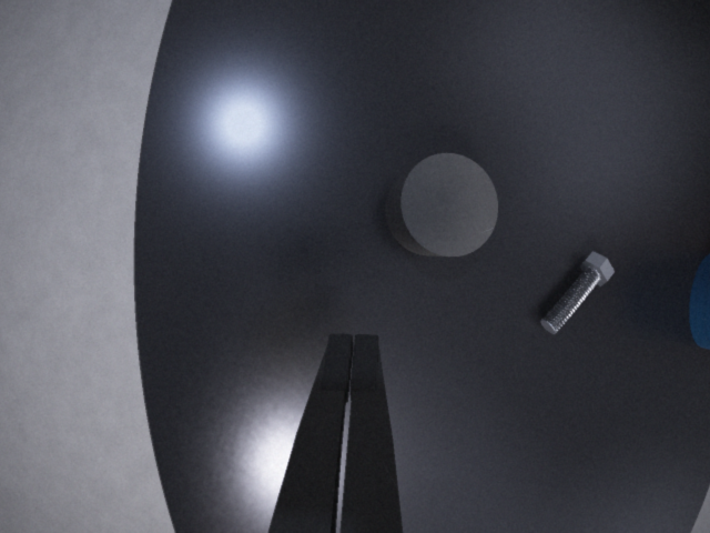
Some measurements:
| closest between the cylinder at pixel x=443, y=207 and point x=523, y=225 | The cylinder at pixel x=443, y=207. |
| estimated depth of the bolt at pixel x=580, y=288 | 0.193 m. |
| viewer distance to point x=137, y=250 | 0.175 m. |
